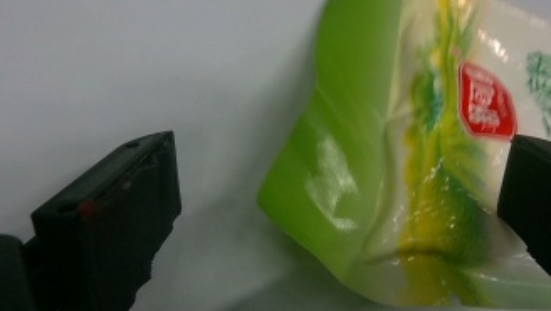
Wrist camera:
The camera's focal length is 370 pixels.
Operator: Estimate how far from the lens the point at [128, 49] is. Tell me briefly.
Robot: Depth: 12.9 cm.
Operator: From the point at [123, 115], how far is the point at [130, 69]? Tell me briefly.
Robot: Looks like 1.8 cm.
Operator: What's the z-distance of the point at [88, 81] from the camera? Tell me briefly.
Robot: I'd estimate 12.1 cm.
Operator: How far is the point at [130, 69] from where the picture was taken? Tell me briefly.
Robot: Estimated at 12.5 cm.
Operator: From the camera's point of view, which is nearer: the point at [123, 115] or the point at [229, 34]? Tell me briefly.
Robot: The nearer one is the point at [123, 115].
